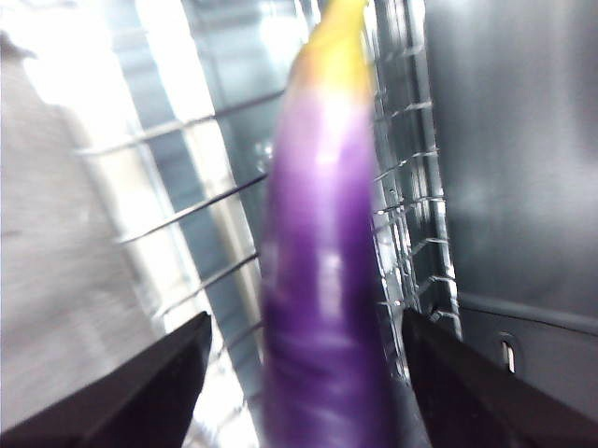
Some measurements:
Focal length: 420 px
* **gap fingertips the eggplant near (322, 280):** 2.7 cm
